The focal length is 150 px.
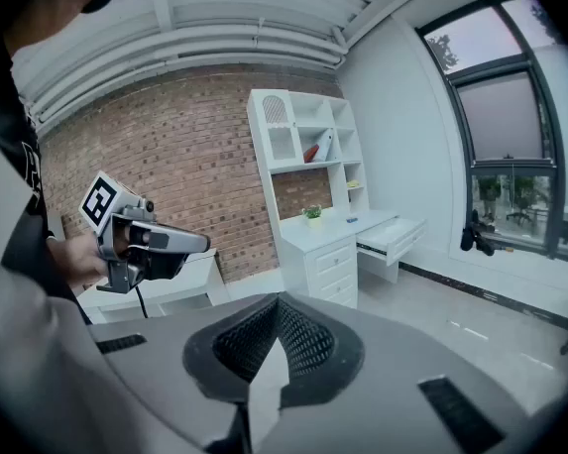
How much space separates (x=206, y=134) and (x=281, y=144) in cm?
68.5

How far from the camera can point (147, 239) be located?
0.149 m

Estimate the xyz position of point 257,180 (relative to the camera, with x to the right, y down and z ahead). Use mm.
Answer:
(-246, -425, 1325)

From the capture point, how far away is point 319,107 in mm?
1221

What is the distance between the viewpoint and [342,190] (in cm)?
136.7

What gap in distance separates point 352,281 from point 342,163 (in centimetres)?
101.7

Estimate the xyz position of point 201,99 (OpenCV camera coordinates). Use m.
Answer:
(-0.754, -1.176, 1.005)

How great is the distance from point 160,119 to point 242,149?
835 millimetres

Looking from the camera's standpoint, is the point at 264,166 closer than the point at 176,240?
No

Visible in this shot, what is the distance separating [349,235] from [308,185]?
78.2 centimetres

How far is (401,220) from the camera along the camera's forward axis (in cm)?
109.9

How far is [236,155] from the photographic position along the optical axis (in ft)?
4.000

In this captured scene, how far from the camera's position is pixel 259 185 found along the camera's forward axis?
52.70 inches

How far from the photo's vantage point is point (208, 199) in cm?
120.2

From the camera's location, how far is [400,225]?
3.538 feet

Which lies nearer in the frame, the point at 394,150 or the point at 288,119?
the point at 288,119

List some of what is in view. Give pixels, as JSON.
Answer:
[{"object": "drawer", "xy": [393, 235]}]

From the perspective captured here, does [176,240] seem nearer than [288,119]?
Yes
